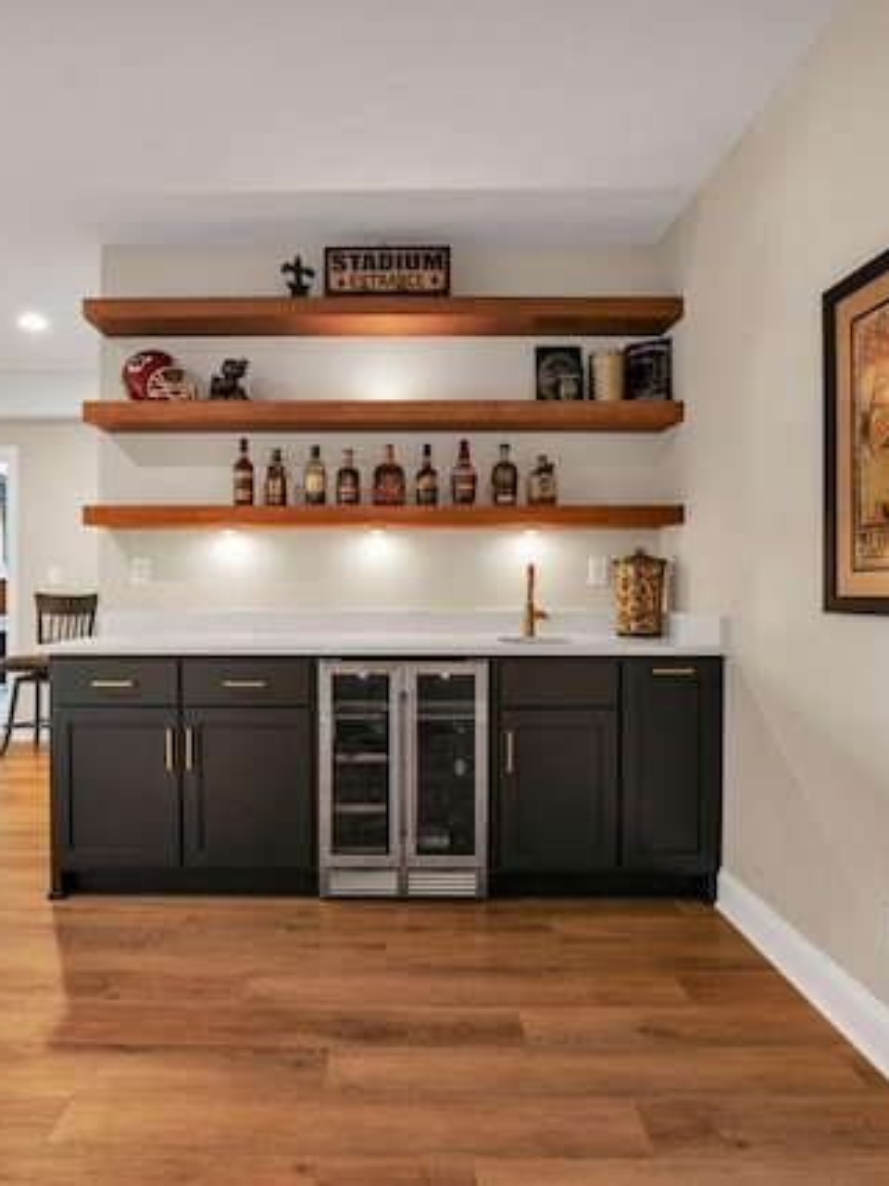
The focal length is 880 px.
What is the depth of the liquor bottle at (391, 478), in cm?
356.8
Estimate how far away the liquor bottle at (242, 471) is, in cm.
360.5
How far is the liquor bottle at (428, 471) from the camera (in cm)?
360.4
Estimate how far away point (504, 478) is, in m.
3.588
